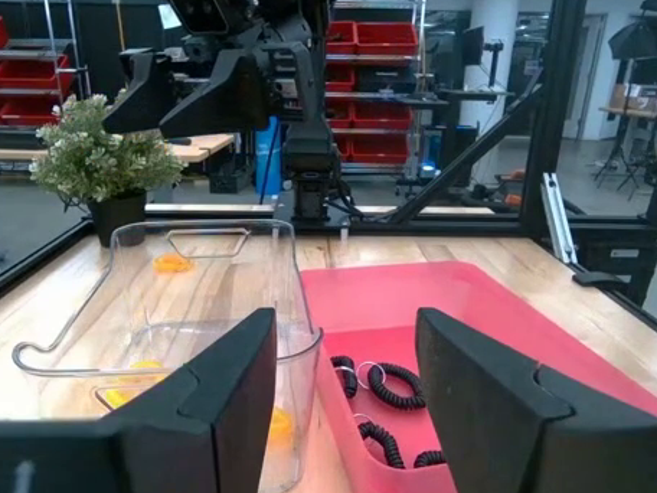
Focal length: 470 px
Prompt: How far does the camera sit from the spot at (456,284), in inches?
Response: 19.3 in

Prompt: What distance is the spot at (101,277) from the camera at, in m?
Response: 0.580 m

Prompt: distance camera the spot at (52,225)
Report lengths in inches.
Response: 115.5 in

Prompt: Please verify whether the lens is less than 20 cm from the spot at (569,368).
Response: No

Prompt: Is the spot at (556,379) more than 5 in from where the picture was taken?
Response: No

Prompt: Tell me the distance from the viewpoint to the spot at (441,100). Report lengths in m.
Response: 3.563 m

